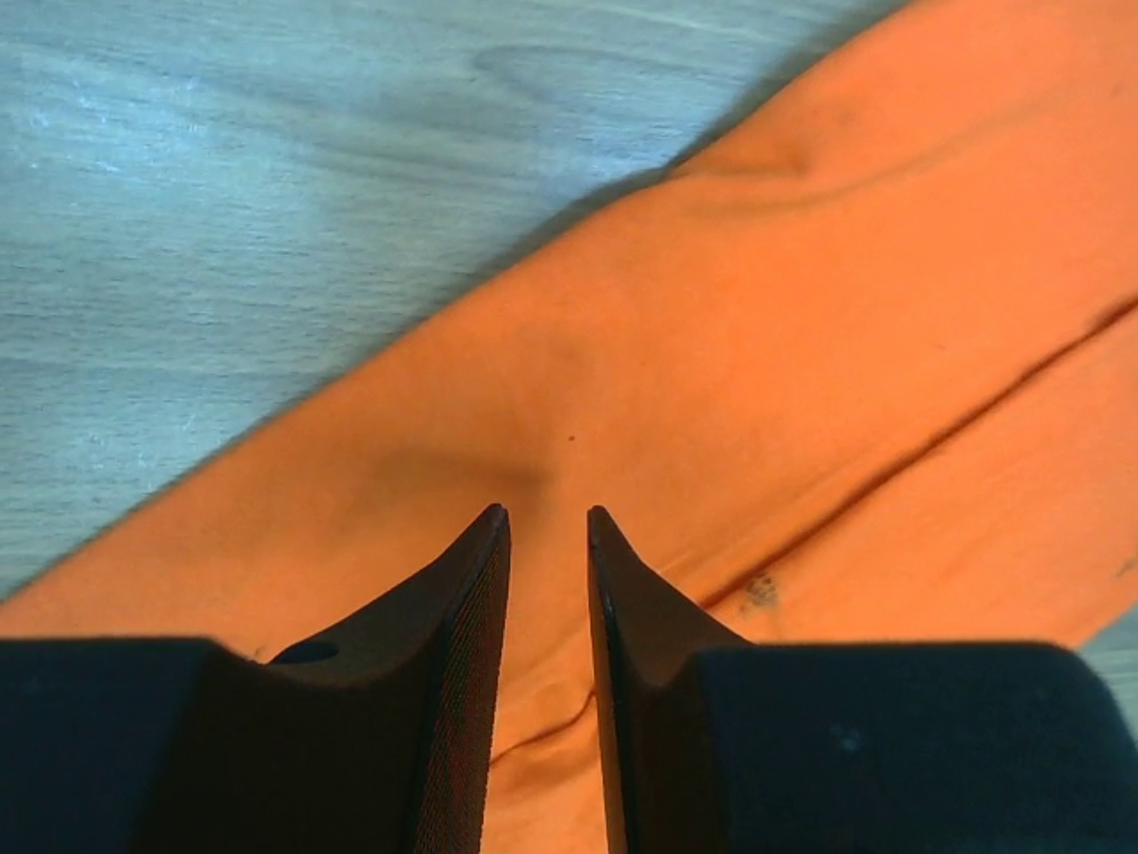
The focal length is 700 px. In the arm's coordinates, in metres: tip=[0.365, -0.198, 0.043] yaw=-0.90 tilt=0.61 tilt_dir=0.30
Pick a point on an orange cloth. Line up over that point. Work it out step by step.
Orange cloth: at (831, 363)
Spot straight below the gripper: (524, 483)
Gap right in the image ≈ 0.081 m
Gap up in the image ≈ 0.026 m
Image right, in the arm's axes = (cos(yaw), sin(yaw)) = (cos(-0.90), sin(-0.90)) = (0.622, -0.783)
Image up, in the arm's axes = (-sin(yaw), cos(yaw)) = (0.783, 0.622)
Move = gap right * image right + gap up * image up = 0.081 * (0.622, -0.783) + 0.026 * (0.783, 0.622) = (0.071, -0.047) m
Target = tip + move = (0.365, -0.198) + (0.071, -0.047) = (0.436, -0.245) m
Length of the move = sqrt(0.071^2 + (-0.047)^2) = 0.085 m
Lined up already (within 0.02 m)? 0.085 >= 0.02, so no
